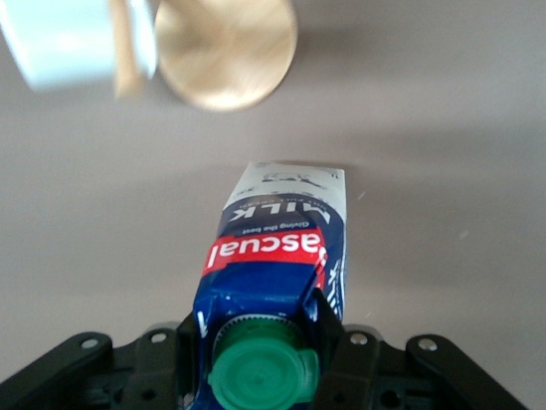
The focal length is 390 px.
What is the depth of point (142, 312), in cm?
39.3
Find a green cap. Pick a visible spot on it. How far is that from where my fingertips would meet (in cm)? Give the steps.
Where the fingertips would meet: at (266, 321), depth ≈ 16.4 cm
Green cap: at (264, 370), depth ≈ 12.2 cm
Ahead = object depth - fingertip depth = 12.2 - 16.4 = -4.2 cm
Right of the fingertips ≈ 0.2 cm
Down from the fingertips ≈ 0.0 cm
Straight-line distance = √(ahead² + right² + down²) = √((-4.2)² + 0.2² + 0.0²) = 4.2 cm
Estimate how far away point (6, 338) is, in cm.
40.7
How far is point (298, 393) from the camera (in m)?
0.124
